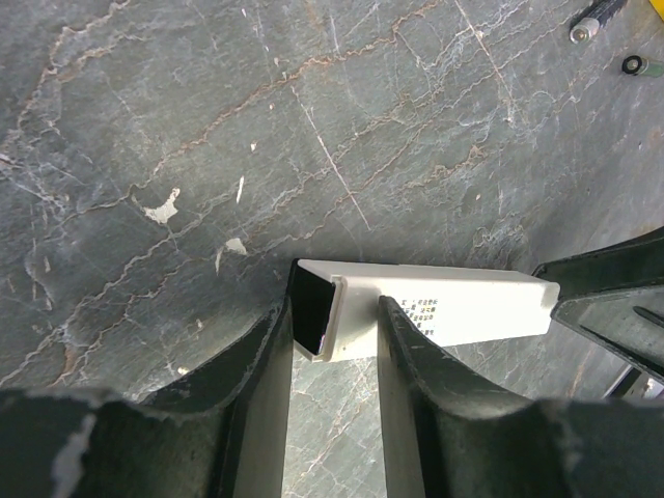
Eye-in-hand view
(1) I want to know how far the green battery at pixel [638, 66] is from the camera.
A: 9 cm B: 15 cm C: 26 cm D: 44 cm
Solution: C
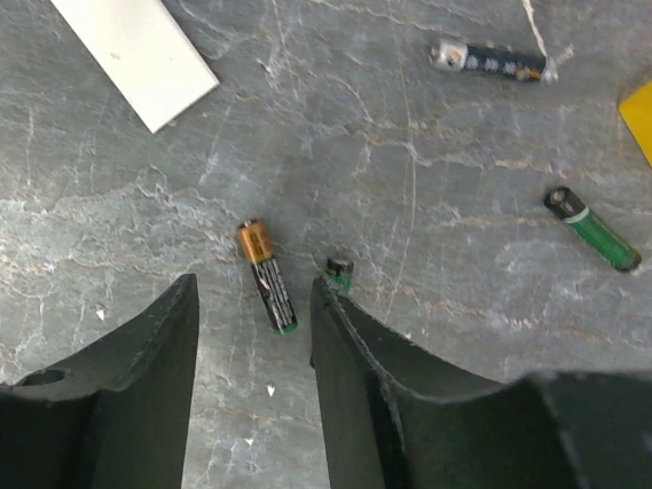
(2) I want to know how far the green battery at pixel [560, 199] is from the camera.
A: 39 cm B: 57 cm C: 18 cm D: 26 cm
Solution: C
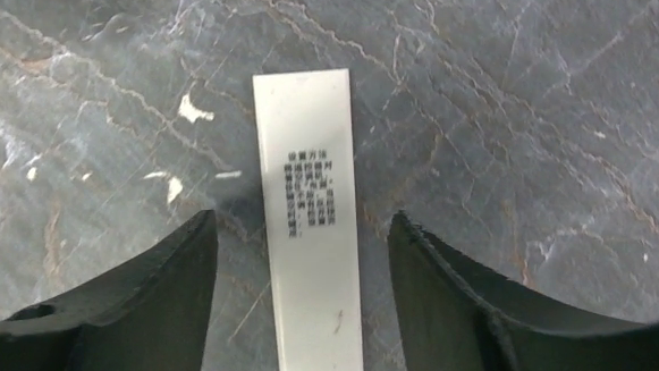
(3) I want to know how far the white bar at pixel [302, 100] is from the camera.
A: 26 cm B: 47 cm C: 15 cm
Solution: C
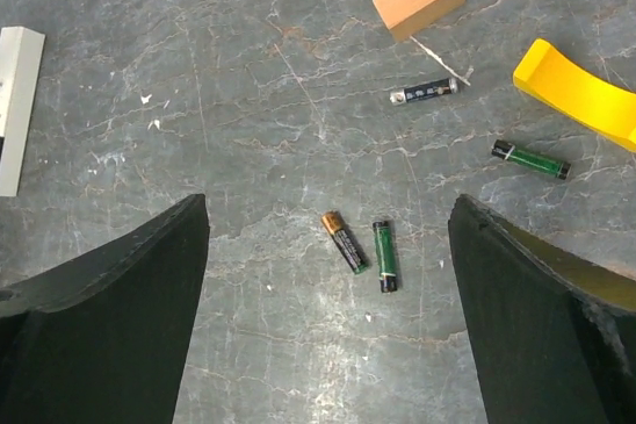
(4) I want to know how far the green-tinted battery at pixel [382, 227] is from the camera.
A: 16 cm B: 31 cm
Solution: B
